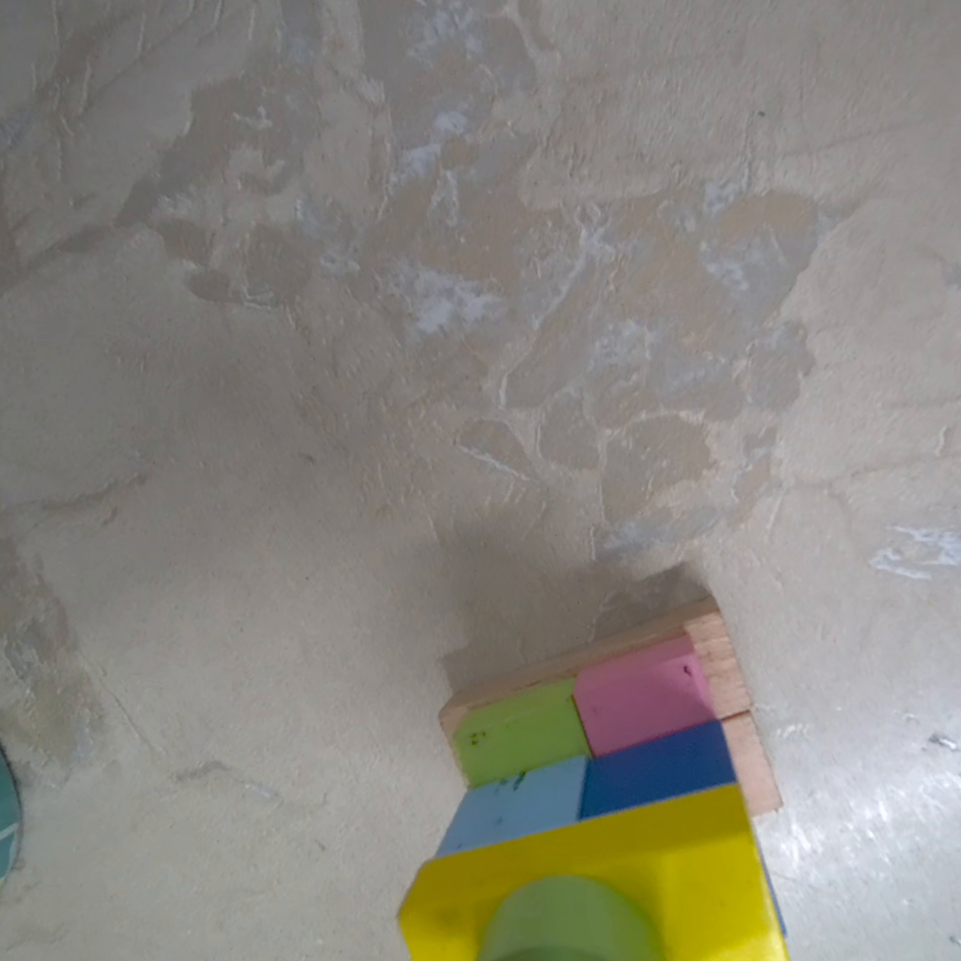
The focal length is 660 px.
Suppose a half-photo thumbnail must include the yellow block at (673, 852). Which half, left or right, should it show?
Answer:
right
Pushing the yellow block at (673, 852) rightward: does that bring it nearer the image centre?
Answer:
no
